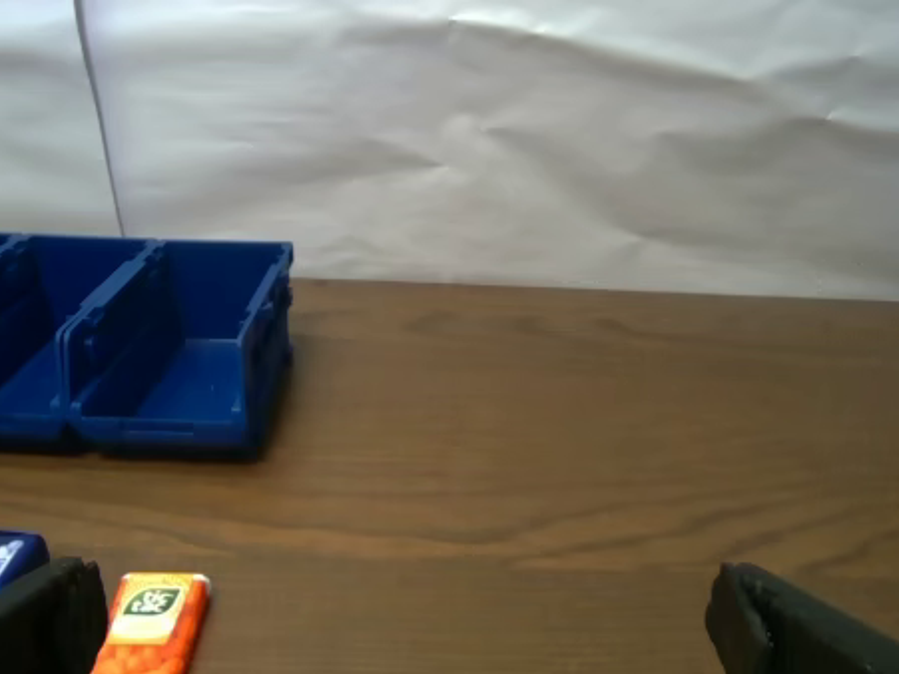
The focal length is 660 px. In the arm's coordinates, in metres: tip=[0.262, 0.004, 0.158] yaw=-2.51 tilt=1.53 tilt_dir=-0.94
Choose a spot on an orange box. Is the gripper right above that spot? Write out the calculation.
Orange box: pixel (144, 637)
Going straight down, the gripper lands: below the picture
Gap right in the picture ~ -0.105 m
Gap up in the picture ~ 0.097 m
Picture right, in the arm's axes = (cos(yaw), sin(yaw)) = (cos(-2.51), sin(-2.51)) = (-0.807, -0.590)
Picture up, in the arm's axes = (-sin(yaw), cos(yaw)) = (0.590, -0.807)
Move = gap right * picture right + gap up * picture up = -0.105 * (-0.807, -0.590) + 0.097 * (0.590, -0.807) = (0.142, -0.016) m
New position = tip + move = (0.262, 0.004) + (0.142, -0.016) = (0.404, -0.012) m
Distance to move = sqrt(0.142**2 + (-0.016)**2) = 0.143 m
Lined up (within 0.02 m)? 0.143 >= 0.02, so no
